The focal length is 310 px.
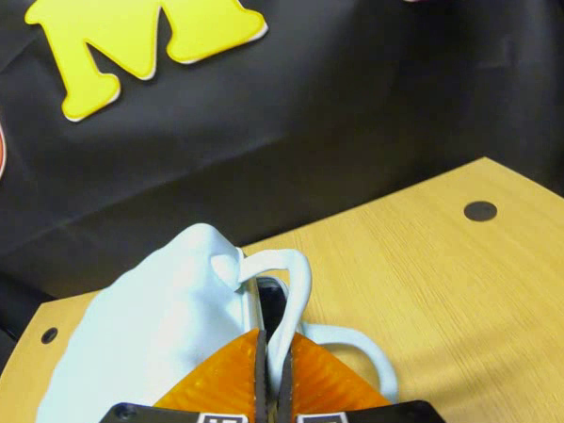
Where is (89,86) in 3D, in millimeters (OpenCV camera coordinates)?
(-282, -209, 337)

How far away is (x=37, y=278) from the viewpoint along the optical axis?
49.0cm

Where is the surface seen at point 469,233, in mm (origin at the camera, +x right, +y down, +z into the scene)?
(265, 36, 362)

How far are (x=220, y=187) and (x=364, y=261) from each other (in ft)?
0.802

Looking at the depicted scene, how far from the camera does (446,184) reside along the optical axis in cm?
47.3

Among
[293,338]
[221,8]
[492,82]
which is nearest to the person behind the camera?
[293,338]

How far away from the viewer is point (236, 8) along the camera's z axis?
0.313 metres

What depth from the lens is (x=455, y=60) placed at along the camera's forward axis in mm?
373

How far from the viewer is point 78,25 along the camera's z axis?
0.925 feet

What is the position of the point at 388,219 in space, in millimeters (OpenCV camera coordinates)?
(169, 16, 453)

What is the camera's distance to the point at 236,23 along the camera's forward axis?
0.325 meters

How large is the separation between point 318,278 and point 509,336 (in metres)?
0.264

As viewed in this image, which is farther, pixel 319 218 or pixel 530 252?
pixel 319 218

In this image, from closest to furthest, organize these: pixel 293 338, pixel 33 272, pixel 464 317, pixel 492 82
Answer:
pixel 293 338, pixel 464 317, pixel 492 82, pixel 33 272

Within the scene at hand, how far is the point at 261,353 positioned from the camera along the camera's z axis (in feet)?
0.384

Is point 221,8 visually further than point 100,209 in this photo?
No

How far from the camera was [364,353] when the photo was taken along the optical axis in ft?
0.815

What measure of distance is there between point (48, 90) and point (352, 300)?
56.8cm

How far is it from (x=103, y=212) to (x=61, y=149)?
0.142m

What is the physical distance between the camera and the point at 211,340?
5.50 inches

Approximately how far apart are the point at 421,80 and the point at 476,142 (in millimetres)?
180

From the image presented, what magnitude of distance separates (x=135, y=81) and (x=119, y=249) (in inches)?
12.86

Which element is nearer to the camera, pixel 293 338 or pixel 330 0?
pixel 293 338
